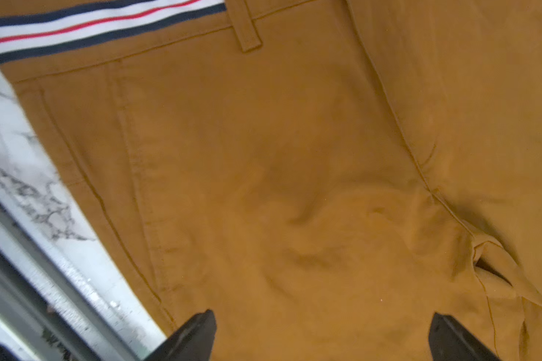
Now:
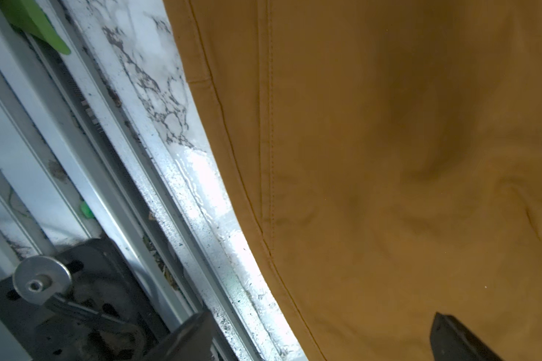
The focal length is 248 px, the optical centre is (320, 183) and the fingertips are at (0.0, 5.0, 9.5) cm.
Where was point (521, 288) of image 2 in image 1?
[411, 294]
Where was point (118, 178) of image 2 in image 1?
[9, 280]
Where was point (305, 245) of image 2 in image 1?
[205, 303]
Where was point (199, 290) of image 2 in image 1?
out of view
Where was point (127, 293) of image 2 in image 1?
out of view
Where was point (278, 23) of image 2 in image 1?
[140, 126]
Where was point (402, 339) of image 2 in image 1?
out of view
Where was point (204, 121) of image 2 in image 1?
[87, 215]
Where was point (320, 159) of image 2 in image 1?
[202, 227]
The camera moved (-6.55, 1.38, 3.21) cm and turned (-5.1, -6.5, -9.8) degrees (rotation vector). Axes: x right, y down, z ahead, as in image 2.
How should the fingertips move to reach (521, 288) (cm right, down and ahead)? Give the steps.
Match in image 1: (411, 294)
Lens distortion: small
With the camera's turn undone = (411, 294) rotated by (5.1, 6.5, 9.8) degrees = (421, 289)
Shift in x = 421 - 521 = -100 px
Pixels from centre = 421 - 320 = 101 px
Depth = (focal length × move right - pixels from centre × move ahead) / shift = (248 × (-6.55) - 101 × 3.21) / (-100) = (-1624.4 - 324.21) / (-100) = -1948.61 / (-100) = 19.5 cm
Right of the camera ≈ 15.8 cm
Down from the camera ≈ 7.7 cm
Offset = (right, down, depth) - fingertips = (15.8, 7.7, 19.5) - (0.0, 5.0, 9.5) = (15.8, 2.7, 10.0) cm
Between the fingers? no
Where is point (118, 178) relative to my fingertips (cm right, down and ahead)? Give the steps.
Match in image 1: (9, 280)
Lens distortion: small
With the camera's turn undone = (9, 280) rotated by (5.1, 6.5, 9.8) degrees = (69, 201)
Shift in x = 69 - 118 = -49 px
Pixels from centre = 69 - 320 = -251 px
Depth = (focal length × move right - pixels from centre × move ahead) / shift = (248 × (-6.55) - (-251) × 3.21) / (-49) = (-1624.4 - (-805.71)) / (-49) = -818.69 / (-49) = 16.7 cm
Right of the camera = (x - centre x) × depth / focal length = (118 - 320) × 16.7 / 248 = -13.6 cm
Down from the camera = (y - centre y) × depth / focal length = (178 - 183) × 16.7 / 248 = -0.3 cm
Offset = (right, down, depth) - fingertips = (-13.6, -0.3, 16.7) - (0.0, 5.0, 9.5) = (-13.6, -5.3, 7.2) cm
Between the fingers? no
